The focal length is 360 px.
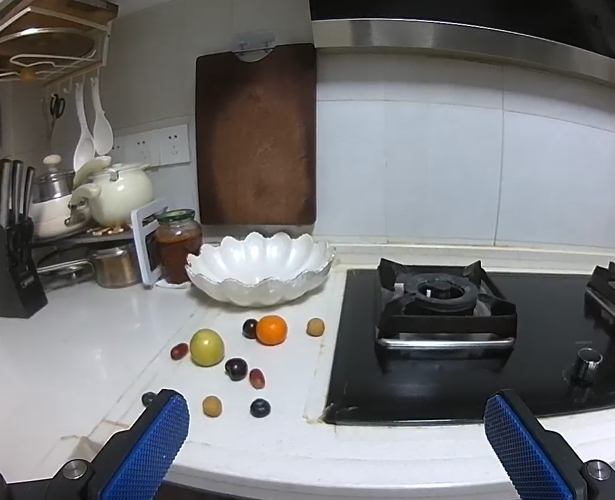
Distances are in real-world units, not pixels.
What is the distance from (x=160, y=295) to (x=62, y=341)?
0.744ft

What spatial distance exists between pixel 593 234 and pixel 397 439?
0.757 meters

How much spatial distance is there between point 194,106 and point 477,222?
2.266ft

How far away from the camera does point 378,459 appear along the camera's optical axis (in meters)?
0.296

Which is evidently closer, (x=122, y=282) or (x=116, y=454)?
(x=116, y=454)

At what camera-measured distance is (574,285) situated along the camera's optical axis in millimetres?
623

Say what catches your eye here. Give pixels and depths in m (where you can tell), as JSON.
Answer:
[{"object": "fruits", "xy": [207, 347], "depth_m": 0.448}, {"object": "bowl", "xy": [260, 272]}, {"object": "black gas hob", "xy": [509, 331], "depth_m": 0.446}]

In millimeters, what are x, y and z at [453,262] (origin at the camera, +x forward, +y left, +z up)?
(766, -323, -25)

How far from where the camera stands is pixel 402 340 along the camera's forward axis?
0.470 m

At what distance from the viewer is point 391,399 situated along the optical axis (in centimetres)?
37.2

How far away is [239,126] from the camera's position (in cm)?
73.9

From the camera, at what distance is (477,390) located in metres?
0.367

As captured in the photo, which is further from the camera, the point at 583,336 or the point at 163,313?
the point at 163,313

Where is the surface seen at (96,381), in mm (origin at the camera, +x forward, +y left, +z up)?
(419, 296, -172)

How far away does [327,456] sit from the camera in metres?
0.306

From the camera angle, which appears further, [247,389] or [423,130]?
[423,130]

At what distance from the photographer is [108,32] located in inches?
25.65

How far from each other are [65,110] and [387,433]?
3.135 ft
